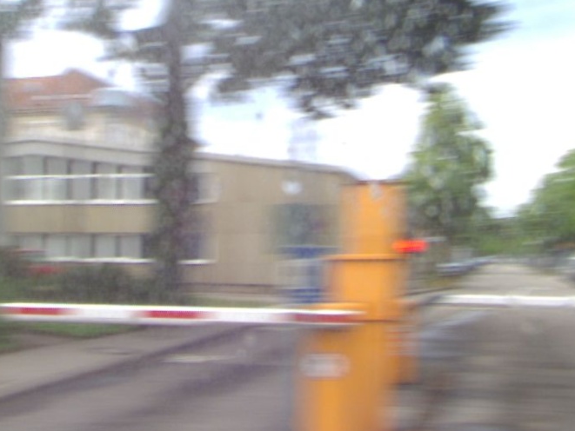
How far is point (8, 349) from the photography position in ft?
38.6

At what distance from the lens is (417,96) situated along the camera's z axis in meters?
22.3

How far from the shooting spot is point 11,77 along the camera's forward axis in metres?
24.5

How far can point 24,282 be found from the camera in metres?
16.8

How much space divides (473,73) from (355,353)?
52.5 feet

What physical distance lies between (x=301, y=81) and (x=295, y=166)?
12.4m

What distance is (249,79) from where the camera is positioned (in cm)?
2298

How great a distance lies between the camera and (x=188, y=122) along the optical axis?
17724 mm

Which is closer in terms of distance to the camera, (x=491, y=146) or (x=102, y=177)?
(x=102, y=177)

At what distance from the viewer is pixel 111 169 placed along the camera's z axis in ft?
125

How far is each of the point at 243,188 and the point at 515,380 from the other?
85.4 ft

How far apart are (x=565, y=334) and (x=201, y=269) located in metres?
21.3

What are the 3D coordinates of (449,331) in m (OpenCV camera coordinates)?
(3.23, 2.26, 17.40)

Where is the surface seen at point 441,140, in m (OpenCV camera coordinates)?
(8.36, -3.95, 47.94)

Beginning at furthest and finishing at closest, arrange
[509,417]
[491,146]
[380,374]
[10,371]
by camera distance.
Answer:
[491,146] → [10,371] → [509,417] → [380,374]

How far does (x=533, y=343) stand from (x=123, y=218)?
25017 mm

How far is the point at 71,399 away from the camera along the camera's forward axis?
8731mm

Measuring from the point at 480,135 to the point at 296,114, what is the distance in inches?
1088

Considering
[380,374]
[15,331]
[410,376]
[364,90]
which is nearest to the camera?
[380,374]

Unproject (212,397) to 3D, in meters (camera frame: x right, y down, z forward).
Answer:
(-0.79, 1.85, 8.90)

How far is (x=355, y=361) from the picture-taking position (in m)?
5.66

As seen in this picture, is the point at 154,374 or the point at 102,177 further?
the point at 102,177

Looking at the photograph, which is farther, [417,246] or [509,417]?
[417,246]
